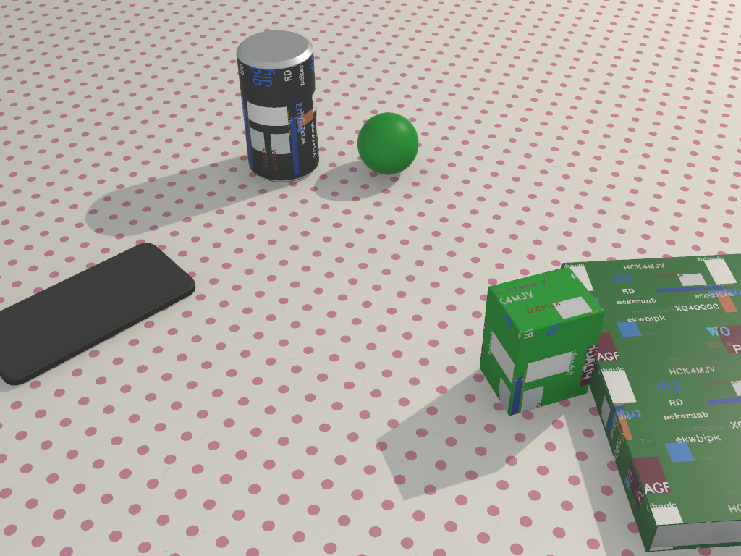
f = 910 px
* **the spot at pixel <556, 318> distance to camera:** 58cm
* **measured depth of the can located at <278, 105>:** 78cm
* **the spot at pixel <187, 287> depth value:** 71cm
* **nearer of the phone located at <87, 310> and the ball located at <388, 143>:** the phone
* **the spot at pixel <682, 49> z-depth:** 103cm
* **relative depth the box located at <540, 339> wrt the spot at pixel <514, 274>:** -15cm
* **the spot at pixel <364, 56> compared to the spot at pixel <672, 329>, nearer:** the spot at pixel <672, 329>
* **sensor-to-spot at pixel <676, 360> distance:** 62cm
